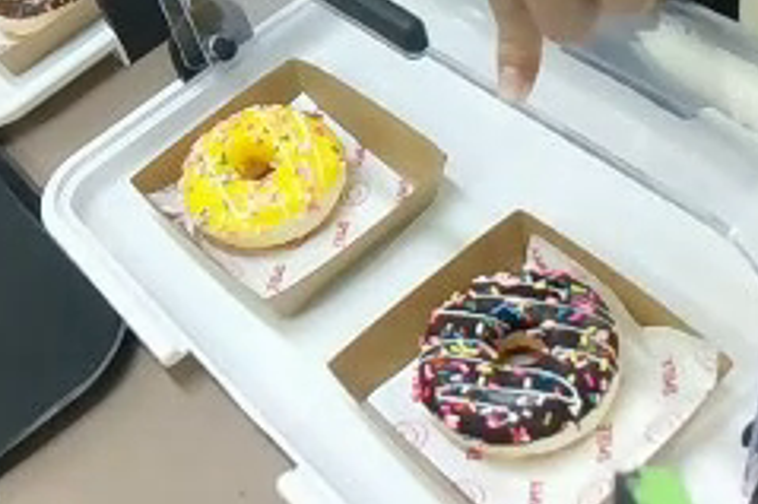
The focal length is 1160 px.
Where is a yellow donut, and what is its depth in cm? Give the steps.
Location: (264, 172)
Endpoints: (182, 177), (344, 177)
Size in pixels = 344 - 182 = 162 px
True size ≈ 8.6 cm
Distance = focal length * true size / size in pixels = 1160 * 8.6 / 162 = 61.6 cm
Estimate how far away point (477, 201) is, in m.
0.569
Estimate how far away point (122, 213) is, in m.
0.641
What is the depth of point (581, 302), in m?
0.475
